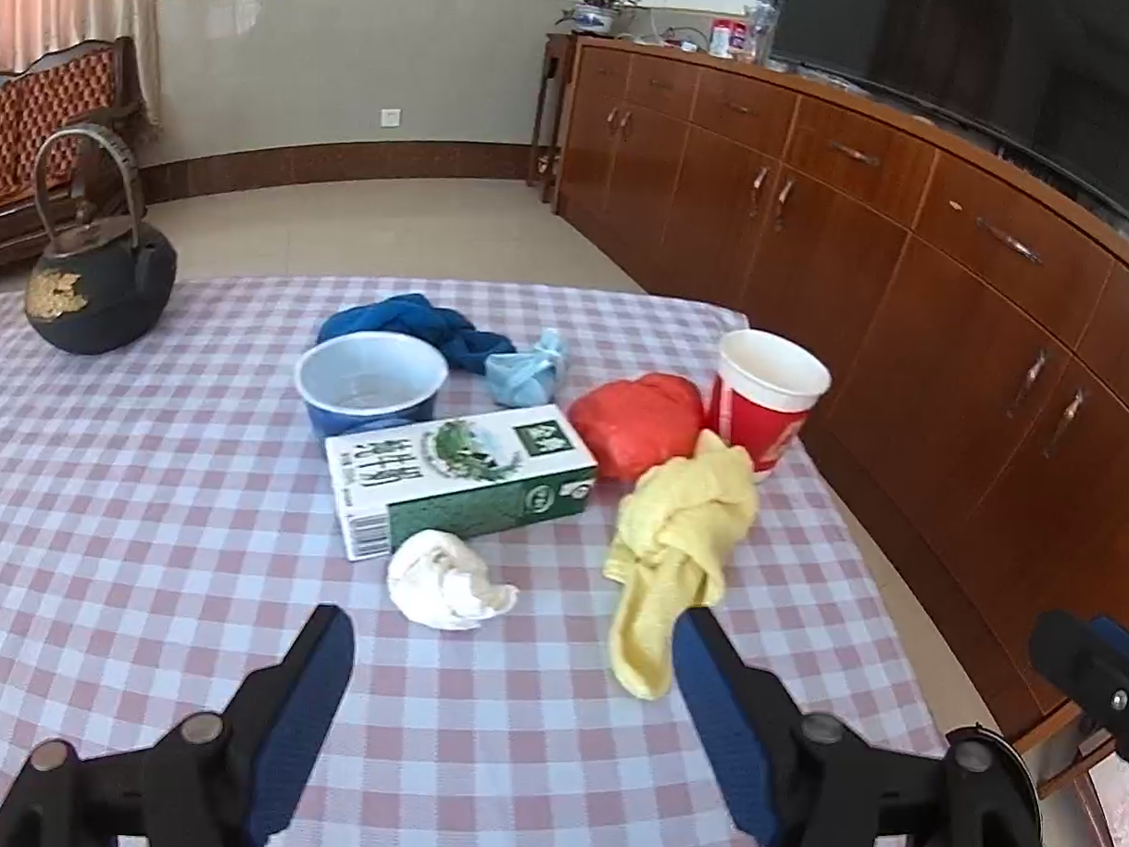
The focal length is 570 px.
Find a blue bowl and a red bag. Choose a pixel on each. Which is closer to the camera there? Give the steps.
Blue bowl: pixel (366, 378), depth ≈ 33.5 cm
Red bag: pixel (633, 428), depth ≈ 29.6 cm
Compare the depths: 29.6 < 33.5
Closer: red bag
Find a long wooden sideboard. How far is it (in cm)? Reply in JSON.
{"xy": [793, 207], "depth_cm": 101.5}
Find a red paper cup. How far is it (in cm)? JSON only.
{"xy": [767, 386], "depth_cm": 28.5}
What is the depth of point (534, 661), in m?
0.241
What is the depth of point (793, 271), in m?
1.064
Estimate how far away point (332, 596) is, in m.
0.254
